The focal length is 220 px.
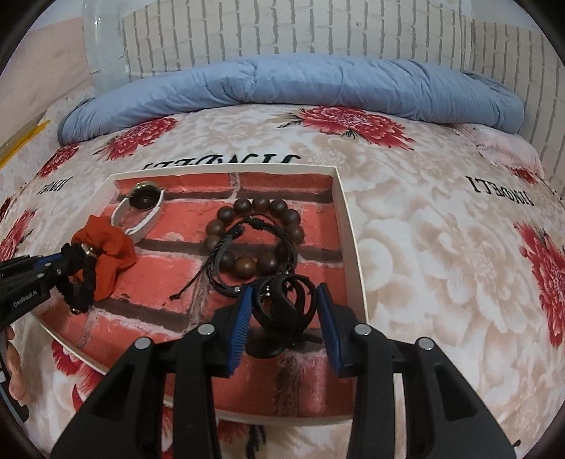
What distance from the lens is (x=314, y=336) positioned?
0.439 ft

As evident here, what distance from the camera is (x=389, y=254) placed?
185 mm

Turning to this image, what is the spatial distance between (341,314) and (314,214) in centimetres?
15.2

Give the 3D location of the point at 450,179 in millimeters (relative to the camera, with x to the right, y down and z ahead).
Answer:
(279, -88, 278)

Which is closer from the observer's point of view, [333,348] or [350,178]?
[333,348]

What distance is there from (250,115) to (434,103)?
0.527 m

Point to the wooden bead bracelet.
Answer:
(247, 263)

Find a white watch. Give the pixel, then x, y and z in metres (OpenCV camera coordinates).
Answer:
(141,205), at (-0.169, -0.031, 0.217)

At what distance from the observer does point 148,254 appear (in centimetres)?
19.0

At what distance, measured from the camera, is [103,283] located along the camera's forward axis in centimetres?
14.4

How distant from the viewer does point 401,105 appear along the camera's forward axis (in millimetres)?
468

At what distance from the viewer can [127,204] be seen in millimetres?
203

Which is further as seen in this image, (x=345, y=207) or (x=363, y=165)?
(x=363, y=165)

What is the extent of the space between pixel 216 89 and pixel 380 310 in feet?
2.131

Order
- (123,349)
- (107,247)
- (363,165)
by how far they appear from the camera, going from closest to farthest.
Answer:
(123,349) → (107,247) → (363,165)

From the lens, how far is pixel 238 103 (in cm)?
55.4

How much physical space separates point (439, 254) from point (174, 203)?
1.001ft

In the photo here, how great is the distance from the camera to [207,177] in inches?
9.93

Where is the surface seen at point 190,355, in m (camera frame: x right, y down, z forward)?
(-0.030, 0.040, 0.058)
